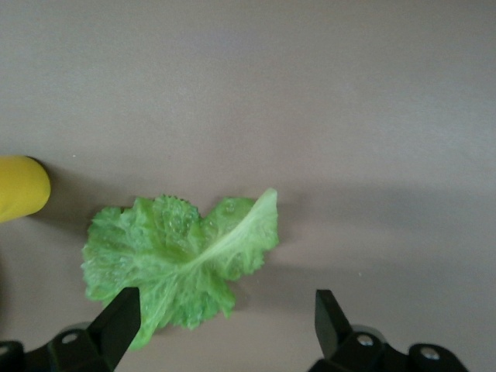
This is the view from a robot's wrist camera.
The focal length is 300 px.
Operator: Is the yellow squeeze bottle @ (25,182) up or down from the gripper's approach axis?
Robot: up
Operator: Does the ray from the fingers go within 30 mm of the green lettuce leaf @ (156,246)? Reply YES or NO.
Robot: NO
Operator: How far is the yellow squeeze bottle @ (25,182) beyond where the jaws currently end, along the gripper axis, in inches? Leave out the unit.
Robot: 2
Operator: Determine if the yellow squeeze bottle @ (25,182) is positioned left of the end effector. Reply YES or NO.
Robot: YES
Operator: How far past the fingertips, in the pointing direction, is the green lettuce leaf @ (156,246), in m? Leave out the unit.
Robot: 0.06
